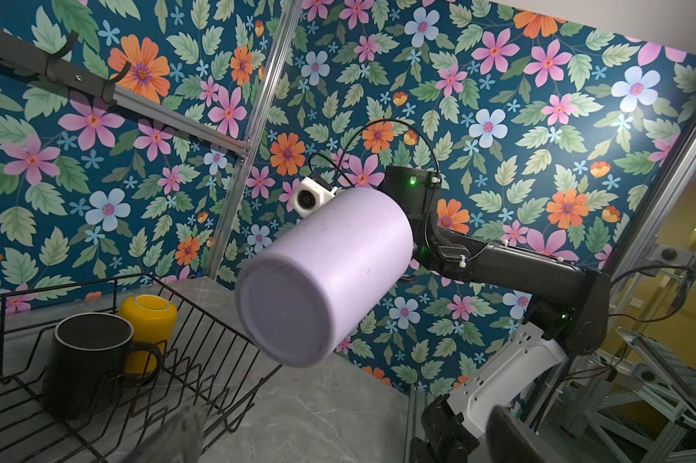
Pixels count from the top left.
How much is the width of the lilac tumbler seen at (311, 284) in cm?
6.1 cm
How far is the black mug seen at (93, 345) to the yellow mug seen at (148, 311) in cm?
9.7 cm
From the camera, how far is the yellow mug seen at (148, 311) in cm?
44.5 cm
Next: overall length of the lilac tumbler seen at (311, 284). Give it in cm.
13.6 cm
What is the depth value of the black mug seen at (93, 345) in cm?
35.1 cm
